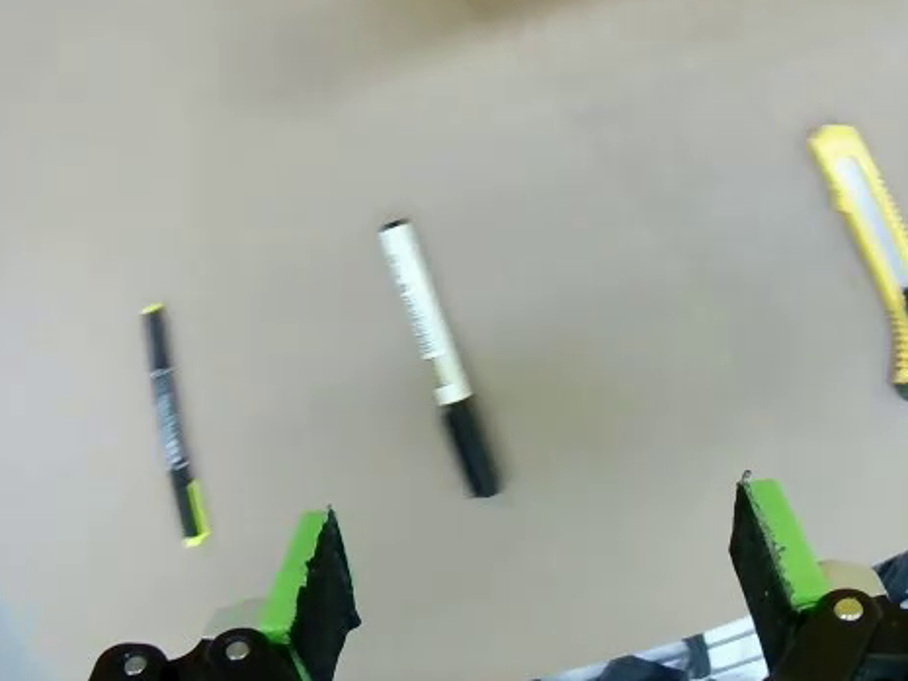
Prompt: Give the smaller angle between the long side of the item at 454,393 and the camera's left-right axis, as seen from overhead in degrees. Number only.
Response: 70

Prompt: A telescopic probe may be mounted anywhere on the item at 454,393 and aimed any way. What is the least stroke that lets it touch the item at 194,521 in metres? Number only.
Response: 0.13

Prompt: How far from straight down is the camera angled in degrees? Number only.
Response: 15

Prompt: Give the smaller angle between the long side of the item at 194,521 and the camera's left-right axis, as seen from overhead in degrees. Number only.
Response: 83

